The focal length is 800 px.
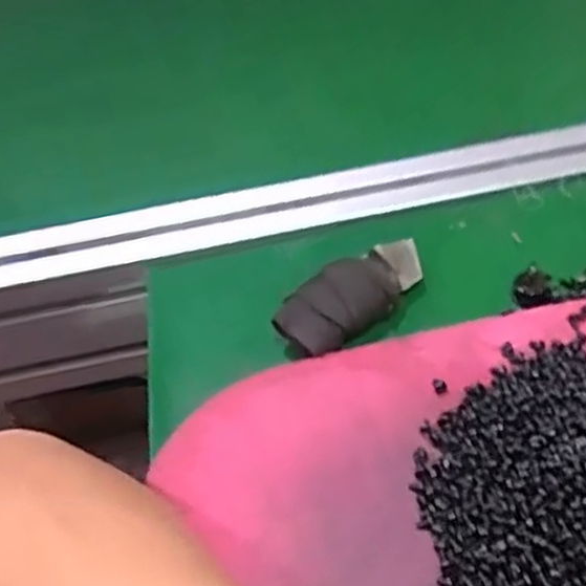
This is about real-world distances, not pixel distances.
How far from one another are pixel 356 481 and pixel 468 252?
5.37 inches

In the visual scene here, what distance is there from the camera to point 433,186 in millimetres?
414

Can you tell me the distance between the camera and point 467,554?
10.01 inches

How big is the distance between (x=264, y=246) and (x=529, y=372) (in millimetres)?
151

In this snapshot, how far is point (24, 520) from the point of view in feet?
0.822

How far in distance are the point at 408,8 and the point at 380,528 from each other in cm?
101.6

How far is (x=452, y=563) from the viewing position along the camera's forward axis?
0.255 meters

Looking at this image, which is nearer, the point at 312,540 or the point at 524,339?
the point at 312,540

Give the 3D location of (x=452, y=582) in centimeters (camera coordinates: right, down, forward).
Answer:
(5.0, 9.1, 25.1)

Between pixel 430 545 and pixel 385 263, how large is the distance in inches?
5.10

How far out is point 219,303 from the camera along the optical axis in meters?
0.386

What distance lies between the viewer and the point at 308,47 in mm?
1127

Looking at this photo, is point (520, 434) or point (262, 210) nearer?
point (520, 434)

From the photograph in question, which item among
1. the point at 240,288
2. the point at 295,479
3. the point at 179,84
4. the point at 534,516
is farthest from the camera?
the point at 179,84

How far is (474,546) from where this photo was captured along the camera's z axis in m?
0.255

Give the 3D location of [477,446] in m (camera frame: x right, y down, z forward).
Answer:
(0.065, 0.054, 0.279)

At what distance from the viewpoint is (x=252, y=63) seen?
1.119 m

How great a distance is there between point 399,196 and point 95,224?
15.8cm

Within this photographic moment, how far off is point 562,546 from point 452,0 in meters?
0.966

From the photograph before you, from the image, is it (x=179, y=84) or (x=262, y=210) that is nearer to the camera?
(x=262, y=210)

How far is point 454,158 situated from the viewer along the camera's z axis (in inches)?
16.60

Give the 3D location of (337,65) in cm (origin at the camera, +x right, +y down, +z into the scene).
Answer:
(6.4, -32.7, 115.8)

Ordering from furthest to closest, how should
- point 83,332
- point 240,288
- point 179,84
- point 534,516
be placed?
point 179,84 → point 83,332 → point 240,288 → point 534,516
